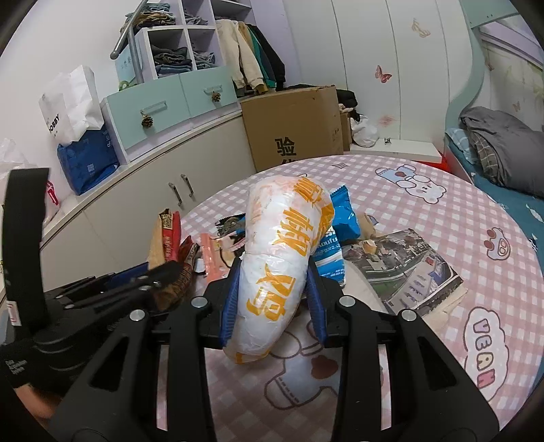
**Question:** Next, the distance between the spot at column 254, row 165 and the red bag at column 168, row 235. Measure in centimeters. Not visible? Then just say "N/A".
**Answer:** 105.6

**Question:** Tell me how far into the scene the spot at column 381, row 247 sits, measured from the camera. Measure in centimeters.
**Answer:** 18.5

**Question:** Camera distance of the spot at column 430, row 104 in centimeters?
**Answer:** 104.9

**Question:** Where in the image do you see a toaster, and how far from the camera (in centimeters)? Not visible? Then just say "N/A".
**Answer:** N/A

